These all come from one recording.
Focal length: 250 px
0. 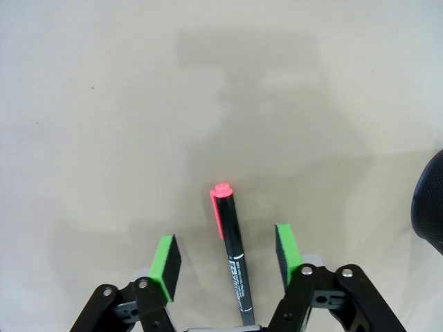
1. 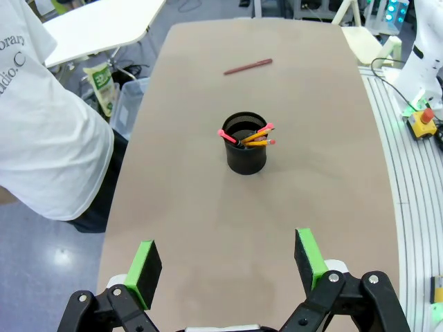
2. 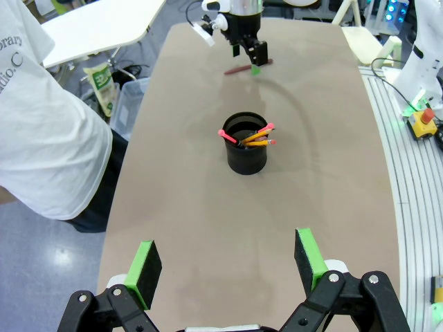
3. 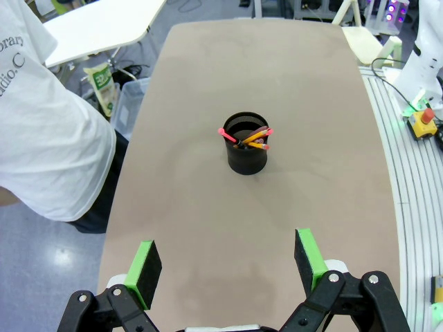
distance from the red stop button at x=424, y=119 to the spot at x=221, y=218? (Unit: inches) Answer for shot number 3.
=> 26.5 in
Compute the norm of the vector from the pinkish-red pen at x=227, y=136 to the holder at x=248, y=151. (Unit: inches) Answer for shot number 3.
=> 1.7 in
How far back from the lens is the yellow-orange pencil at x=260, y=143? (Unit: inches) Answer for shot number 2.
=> 16.6 in
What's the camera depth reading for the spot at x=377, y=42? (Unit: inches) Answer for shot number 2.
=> 37.2 in
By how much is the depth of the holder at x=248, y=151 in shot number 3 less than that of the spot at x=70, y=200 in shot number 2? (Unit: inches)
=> 6.0 in
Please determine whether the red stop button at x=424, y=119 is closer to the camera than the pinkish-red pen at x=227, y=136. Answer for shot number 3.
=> Nope
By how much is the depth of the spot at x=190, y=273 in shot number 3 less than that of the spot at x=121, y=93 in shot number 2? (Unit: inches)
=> 54.4 in
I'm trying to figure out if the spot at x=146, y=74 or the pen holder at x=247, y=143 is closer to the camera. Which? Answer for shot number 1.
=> The pen holder at x=247, y=143
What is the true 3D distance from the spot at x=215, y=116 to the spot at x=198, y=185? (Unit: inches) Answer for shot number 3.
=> 6.9 in
